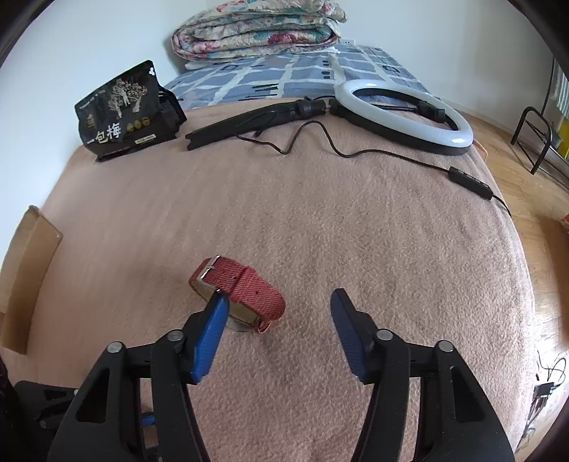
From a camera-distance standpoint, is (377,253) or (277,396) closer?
(277,396)

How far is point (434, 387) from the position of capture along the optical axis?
0.048 m

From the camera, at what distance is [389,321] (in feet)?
0.433

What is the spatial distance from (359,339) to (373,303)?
3.14 inches

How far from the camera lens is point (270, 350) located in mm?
134

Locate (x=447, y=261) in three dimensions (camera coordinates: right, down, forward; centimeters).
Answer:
(14.5, 2.2, 14.7)

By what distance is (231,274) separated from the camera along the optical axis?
0.120 meters

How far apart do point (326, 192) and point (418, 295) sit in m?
0.126

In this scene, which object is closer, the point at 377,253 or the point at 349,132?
the point at 377,253

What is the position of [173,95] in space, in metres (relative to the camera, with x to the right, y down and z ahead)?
(-0.184, -0.243, 0.289)

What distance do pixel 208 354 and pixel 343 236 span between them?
5.40 inches

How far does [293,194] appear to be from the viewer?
208 mm

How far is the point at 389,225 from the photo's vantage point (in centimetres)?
17.5

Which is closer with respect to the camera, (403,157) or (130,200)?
(403,157)

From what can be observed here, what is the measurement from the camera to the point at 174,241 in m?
0.195

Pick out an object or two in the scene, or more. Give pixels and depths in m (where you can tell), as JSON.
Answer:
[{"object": "black snack bag", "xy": [124, 113], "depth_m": 0.267}, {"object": "ring light", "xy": [405, 113]}, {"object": "red-strap watch", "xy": [237, 291], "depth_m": 0.115}]

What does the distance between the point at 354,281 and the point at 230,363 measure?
0.107m

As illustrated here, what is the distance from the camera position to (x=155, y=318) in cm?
15.4
